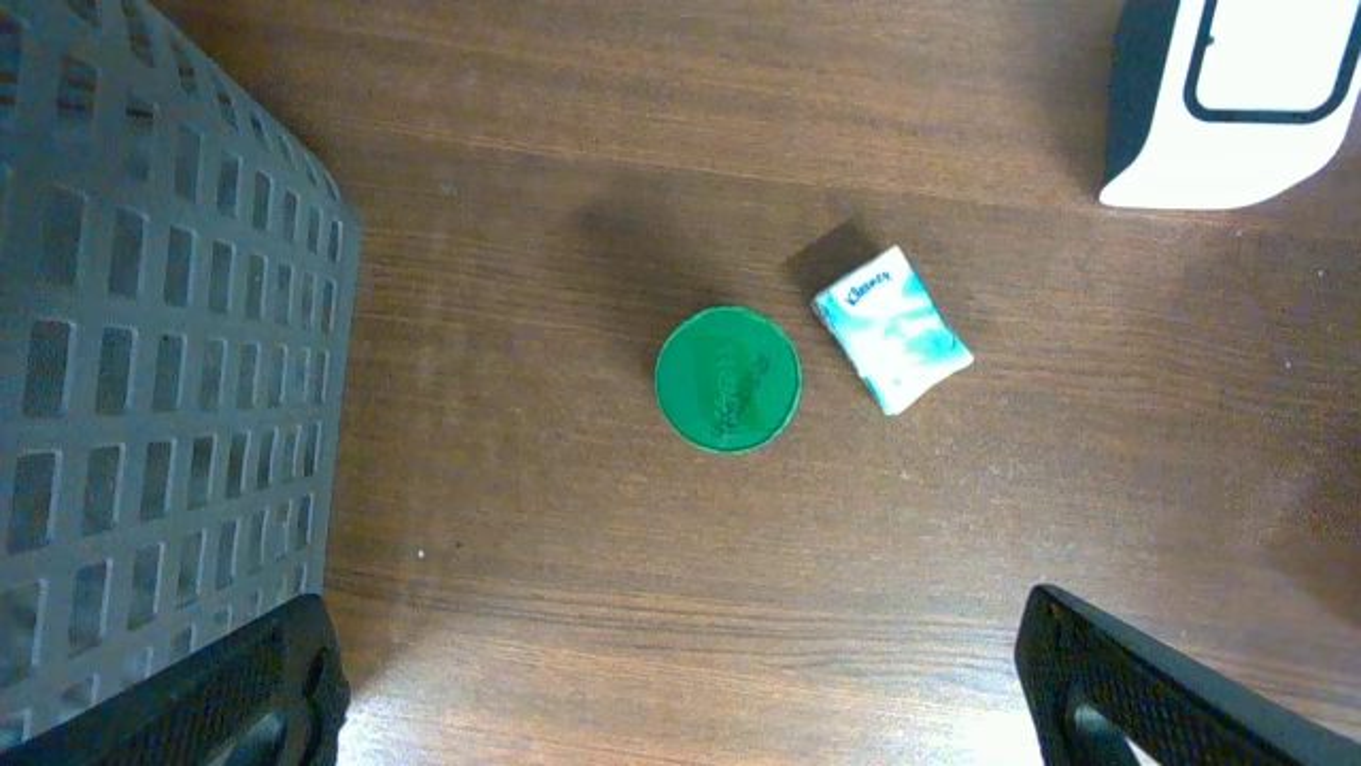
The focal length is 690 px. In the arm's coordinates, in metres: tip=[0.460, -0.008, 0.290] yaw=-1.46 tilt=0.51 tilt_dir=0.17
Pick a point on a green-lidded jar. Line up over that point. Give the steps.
Green-lidded jar: pixel (730, 373)
Going straight down, the gripper lands at: (696, 470)
Error right in the image: about 0.016 m
Error up in the image: about 0.050 m
Image right, in the arm's axes = (cos(yaw), sin(yaw)) = (cos(-1.46), sin(-1.46)) = (0.111, -0.994)
Image up, in the arm's axes = (-sin(yaw), cos(yaw)) = (0.994, 0.111)
Move = error right * image right + error up * image up = 0.016 * (0.111, -0.994) + 0.050 * (0.994, 0.111) = (0.051, -0.010) m
Target = tip + move = (0.460, -0.008) + (0.051, -0.010) = (0.511, -0.018) m
Distance to move = sqrt(0.051^2 + (-0.010)^2) = 0.052 m
Lined up to begin with (within 0.02 m)? 0.052 >= 0.02, so no
